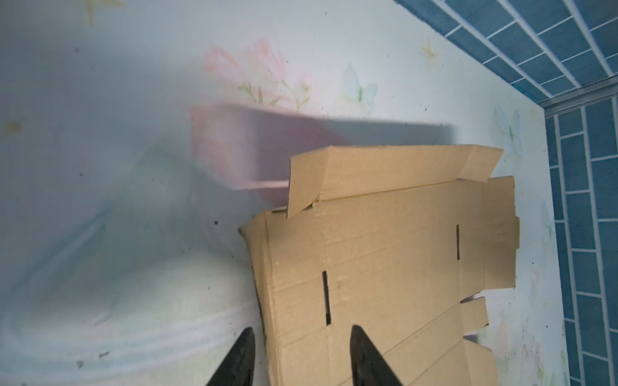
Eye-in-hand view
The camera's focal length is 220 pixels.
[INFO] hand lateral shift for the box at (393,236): right: 8.5 centimeters
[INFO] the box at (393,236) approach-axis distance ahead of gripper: 10.1 centimeters
